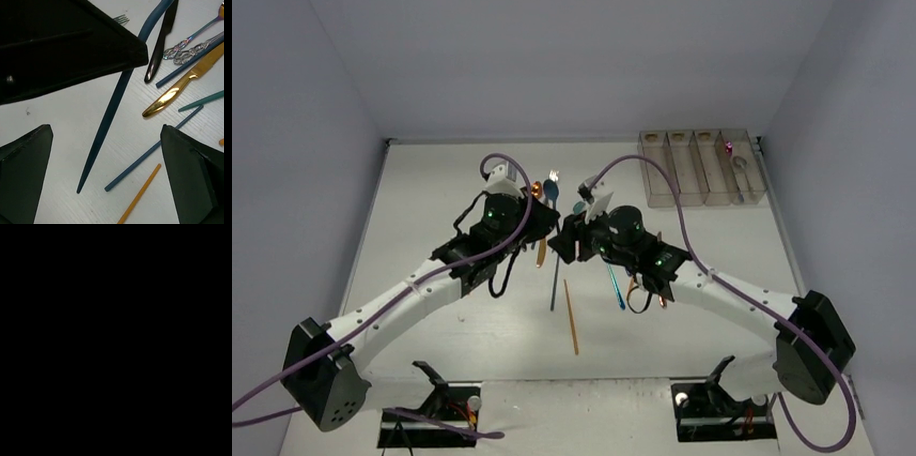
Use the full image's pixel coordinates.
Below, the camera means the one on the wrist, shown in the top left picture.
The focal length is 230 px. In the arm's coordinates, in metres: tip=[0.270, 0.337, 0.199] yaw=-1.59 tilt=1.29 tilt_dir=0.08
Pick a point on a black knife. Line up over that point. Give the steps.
Black knife: pixel (161, 43)
Spot straight below the gripper: (104, 129)
Gap right in the image ≈ 0.035 m
Gap up in the image ≈ 0.200 m
Image right, in the arm's axes = (cos(yaw), sin(yaw)) = (cos(-1.59), sin(-1.59)) = (-0.019, -1.000)
Image up, in the arm's axes = (-sin(yaw), cos(yaw)) = (1.000, -0.019)
Move = gap right · image right + gap up · image up = 0.035 · (-0.019, -1.000) + 0.200 · (1.000, -0.019) = (0.199, -0.039) m
Target = tip + move = (0.270, 0.337) + (0.199, -0.039) = (0.469, 0.298) m
Distance to move = √(0.199² + (-0.039)²) = 0.203 m
Lined up to begin with (within 0.02 m)? 0.203 ≥ 0.02, so no
